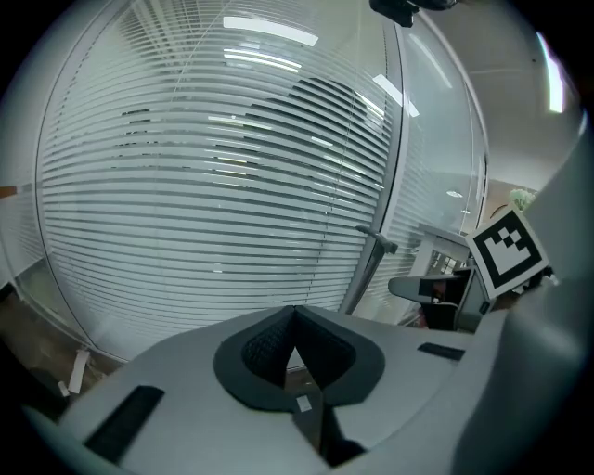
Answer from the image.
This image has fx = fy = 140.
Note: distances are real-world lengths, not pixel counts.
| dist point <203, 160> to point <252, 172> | 96mm. |
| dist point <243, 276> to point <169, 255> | 176mm. |
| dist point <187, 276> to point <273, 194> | 271mm. |
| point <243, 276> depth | 316mm. |
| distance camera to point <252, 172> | 252mm. |
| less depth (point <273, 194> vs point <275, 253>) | Point <273, 194>. |
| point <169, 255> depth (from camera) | 242mm. |
